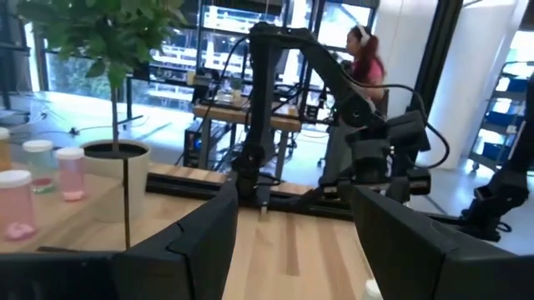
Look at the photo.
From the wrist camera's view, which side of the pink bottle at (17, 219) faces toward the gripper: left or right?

right

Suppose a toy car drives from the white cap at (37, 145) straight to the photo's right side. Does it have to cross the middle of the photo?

yes

